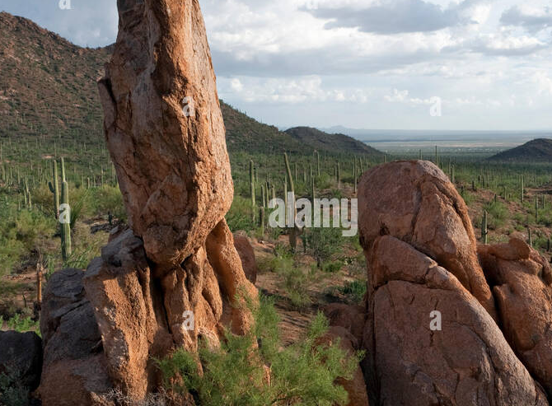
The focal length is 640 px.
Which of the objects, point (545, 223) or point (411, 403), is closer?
point (411, 403)

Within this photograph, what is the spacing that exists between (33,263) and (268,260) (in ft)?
29.5

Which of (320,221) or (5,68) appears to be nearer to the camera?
(320,221)

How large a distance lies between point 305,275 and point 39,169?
3149cm

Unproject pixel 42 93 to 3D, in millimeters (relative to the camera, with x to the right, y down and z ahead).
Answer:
(-24972, -11608, 71412)

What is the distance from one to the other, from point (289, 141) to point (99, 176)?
36.1 m

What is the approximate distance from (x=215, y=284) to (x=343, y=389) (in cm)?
265

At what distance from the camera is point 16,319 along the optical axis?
15325 millimetres

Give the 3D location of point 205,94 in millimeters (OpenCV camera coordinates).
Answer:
(-995, -1541, 9381)

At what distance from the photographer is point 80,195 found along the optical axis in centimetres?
2810

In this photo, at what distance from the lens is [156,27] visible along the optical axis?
8833 millimetres

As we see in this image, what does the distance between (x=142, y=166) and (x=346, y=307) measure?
522 centimetres

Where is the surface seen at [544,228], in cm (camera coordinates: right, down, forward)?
(1551, 148, 3609)

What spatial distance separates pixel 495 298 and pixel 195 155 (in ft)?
19.9

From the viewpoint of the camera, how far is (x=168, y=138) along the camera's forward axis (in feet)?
29.2

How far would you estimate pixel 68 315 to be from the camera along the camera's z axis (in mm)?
10170

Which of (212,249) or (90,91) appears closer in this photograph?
(212,249)

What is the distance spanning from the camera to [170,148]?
8967 mm

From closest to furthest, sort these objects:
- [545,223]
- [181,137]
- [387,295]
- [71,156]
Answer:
[181,137], [387,295], [545,223], [71,156]

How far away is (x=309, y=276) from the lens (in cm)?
2157

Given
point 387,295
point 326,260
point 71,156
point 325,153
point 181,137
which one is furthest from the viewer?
point 325,153

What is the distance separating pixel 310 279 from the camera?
2152 cm

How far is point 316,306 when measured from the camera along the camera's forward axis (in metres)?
19.4
